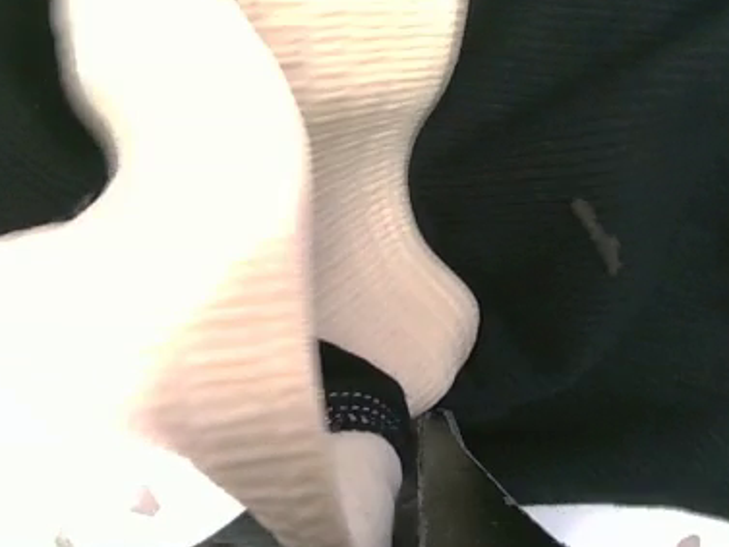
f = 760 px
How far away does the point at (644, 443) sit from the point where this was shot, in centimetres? 14.2 cm
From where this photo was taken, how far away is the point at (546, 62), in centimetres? 12.7 cm
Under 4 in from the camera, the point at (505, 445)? no
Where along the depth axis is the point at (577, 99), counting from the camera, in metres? 0.128 m
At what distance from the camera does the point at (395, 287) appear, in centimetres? 13.1 cm
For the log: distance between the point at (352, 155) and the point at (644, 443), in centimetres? 7.9 cm
